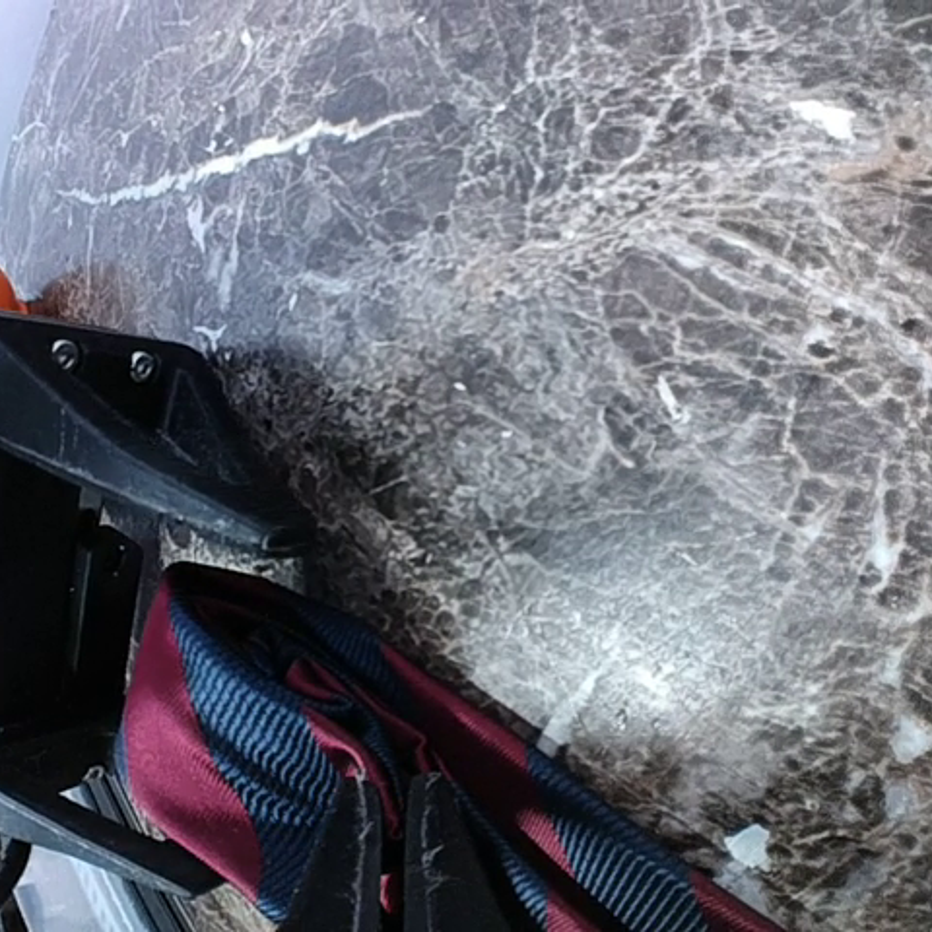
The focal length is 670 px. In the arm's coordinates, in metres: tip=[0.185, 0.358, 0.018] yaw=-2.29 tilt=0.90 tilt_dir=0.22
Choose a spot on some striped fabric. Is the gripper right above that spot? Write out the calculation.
Striped fabric: pixel (266, 698)
Spot straight below the gripper: (445, 780)
Error right in the picture ≈ -0.013 m
Error up in the picture ≈ 0.018 m
Picture right, in the arm's axes = (cos(yaw), sin(yaw)) = (cos(-2.29), sin(-2.29)) = (-0.659, -0.752)
Picture up, in the arm's axes = (-sin(yaw), cos(yaw)) = (0.752, -0.659)
Move = error right × picture right + error up × picture up = -0.013 × (-0.659, -0.752) + 0.018 × (0.752, -0.659) = (0.022, -0.002) m
Target = tip + move = (0.185, 0.358) + (0.022, -0.002) = (0.207, 0.356) m
Length of the move = √(0.022² + (-0.002)²) = 0.022 m
Lined up (within 0.02 m)? 0.022 ≥ 0.02, so no
